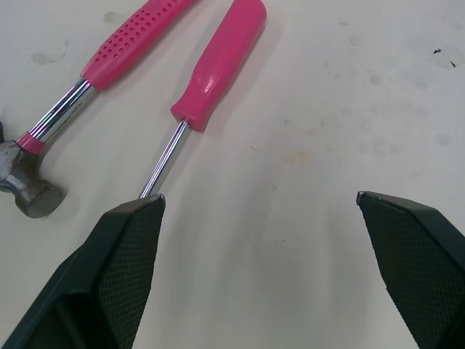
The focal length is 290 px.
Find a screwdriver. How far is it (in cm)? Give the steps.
Location: (217, 65)
Opposite edges: (186, 91), (214, 107)
Apparent span = sqrt((214 - 186)^2 + (107 - 91)^2) = 32 px
Actual span ≈ 1.7 cm
Distance = focal length * actual span / apparent span = 290 * 1.7 / 32 = 15.4 cm
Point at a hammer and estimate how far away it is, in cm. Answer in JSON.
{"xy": [123, 47], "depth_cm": 16.6}
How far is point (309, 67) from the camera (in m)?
0.17
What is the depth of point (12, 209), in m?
0.15
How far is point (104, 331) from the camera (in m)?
0.06
